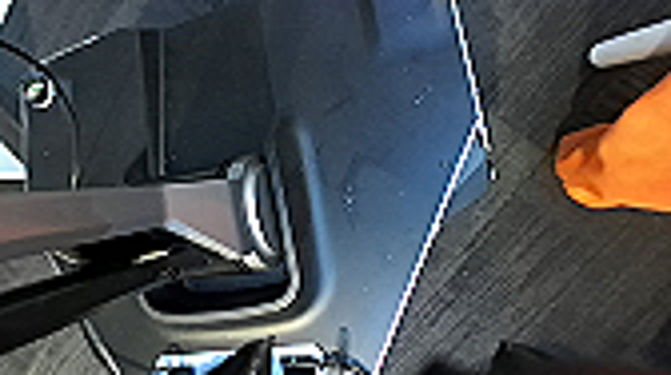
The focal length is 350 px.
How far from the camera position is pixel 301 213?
0.414 m

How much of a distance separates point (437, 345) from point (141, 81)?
684 millimetres

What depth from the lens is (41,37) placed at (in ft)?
2.789

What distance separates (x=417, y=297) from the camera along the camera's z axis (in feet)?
2.211

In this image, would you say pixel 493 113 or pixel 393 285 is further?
pixel 493 113

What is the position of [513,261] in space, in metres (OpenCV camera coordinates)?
(0.341, 0.129, 0.633)

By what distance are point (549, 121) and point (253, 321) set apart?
0.584 m

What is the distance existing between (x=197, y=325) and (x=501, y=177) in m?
0.551

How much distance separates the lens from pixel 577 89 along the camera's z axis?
0.595 meters

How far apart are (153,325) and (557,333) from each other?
0.670 metres

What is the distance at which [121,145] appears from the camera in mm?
498

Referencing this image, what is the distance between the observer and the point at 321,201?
0.410 m

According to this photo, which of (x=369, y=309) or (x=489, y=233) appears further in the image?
(x=489, y=233)

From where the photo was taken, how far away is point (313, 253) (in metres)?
0.408

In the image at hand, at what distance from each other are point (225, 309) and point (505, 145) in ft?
1.768

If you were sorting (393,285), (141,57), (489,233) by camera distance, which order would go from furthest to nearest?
(489,233)
(141,57)
(393,285)

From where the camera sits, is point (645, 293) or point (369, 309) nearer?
point (369, 309)

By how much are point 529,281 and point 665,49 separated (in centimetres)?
39.8

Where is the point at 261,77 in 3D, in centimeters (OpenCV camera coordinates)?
(-8.0, -14.1, 43.3)

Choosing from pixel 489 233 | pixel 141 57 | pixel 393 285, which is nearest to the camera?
pixel 393 285

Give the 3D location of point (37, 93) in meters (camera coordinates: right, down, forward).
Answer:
(-0.442, -0.149, 0.531)

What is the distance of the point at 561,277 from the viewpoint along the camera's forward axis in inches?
24.24

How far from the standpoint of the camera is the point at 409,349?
0.687 m
